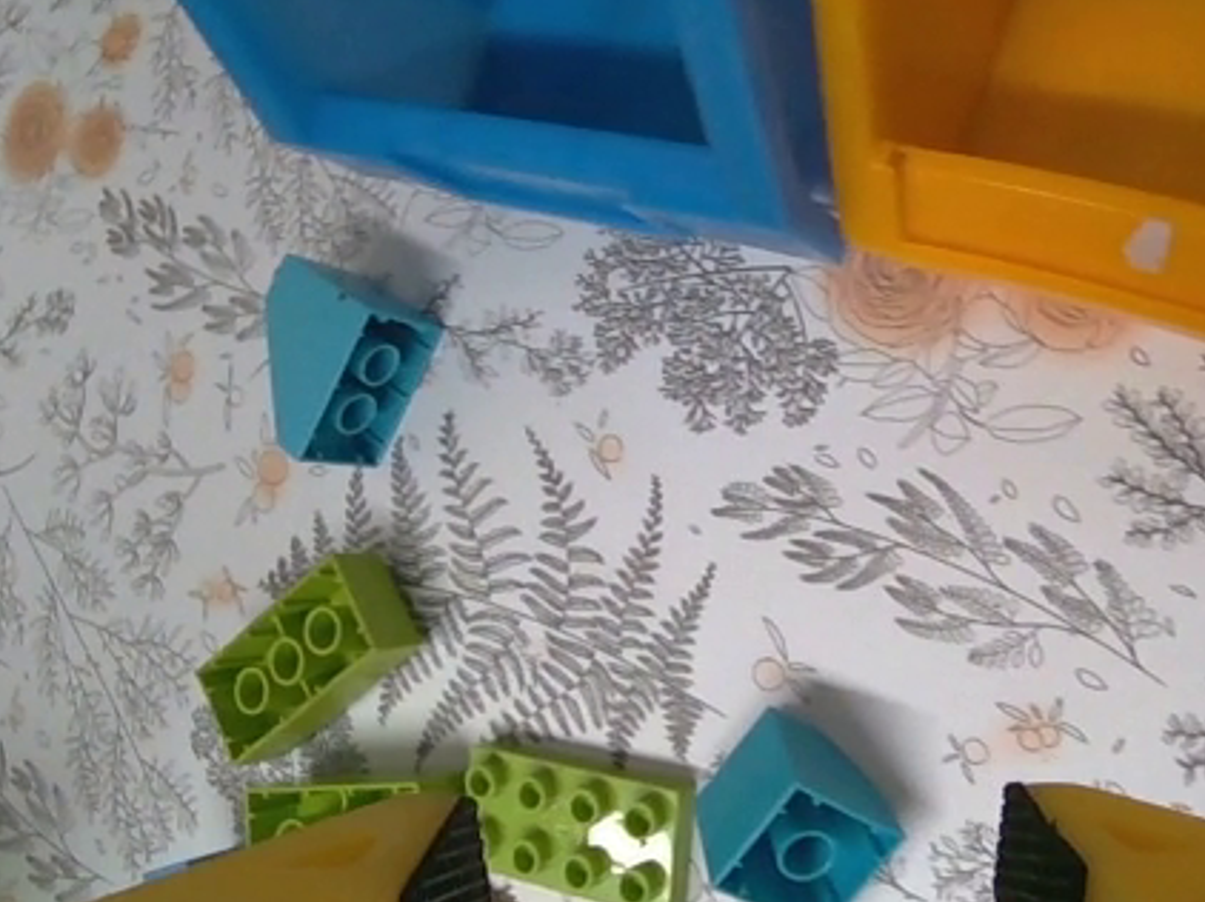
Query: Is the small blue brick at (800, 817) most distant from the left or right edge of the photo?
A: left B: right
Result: A
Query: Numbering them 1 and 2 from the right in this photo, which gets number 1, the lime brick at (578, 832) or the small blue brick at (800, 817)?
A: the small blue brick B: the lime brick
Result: A
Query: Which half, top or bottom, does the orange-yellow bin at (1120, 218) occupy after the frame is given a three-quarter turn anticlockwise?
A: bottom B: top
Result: A
